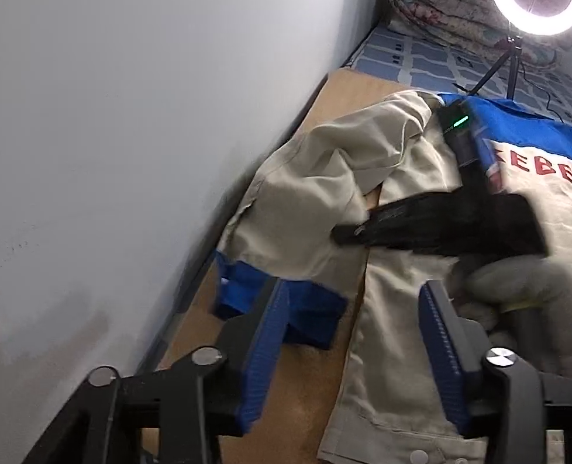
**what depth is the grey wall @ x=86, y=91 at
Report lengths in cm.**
16.4 cm

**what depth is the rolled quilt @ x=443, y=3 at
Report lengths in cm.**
102.7 cm

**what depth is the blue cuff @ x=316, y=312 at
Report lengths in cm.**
30.5 cm

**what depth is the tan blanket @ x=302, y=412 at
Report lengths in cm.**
25.0 cm

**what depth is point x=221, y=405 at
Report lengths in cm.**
7.7 cm

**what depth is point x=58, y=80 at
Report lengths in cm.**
14.2 cm

